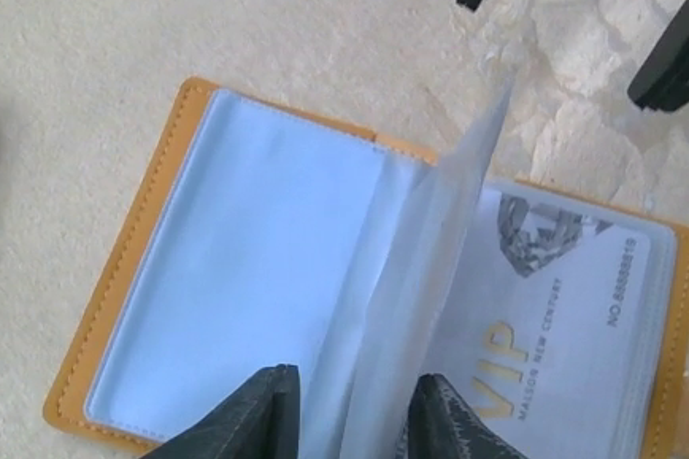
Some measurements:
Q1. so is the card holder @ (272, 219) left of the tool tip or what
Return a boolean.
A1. true

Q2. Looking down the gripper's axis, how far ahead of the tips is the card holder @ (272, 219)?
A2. Around 0.054 meters to go.

